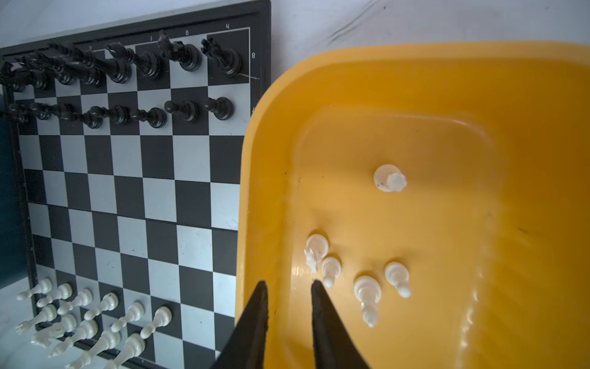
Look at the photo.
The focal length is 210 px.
Q: If the gripper stays where it is, which is farther from its fingertips, the board at (130, 192) or the pawn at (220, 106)?
A. the board B. the pawn
A: A. the board
Q: left or right: which way should the yellow tray at (474, 114) move to be centred horizontally in the shot?
A. left B. right
A: A. left
Q: Does the yellow tray at (474, 114) lie closer to the camera than the board at (130, 192), or farther from it?
A. farther B. closer
A: B. closer
Q: The board at (130, 192) remains still. In the picture, must the yellow tray at (474, 114) travel down or up to get to it?
A. down B. up
A: A. down
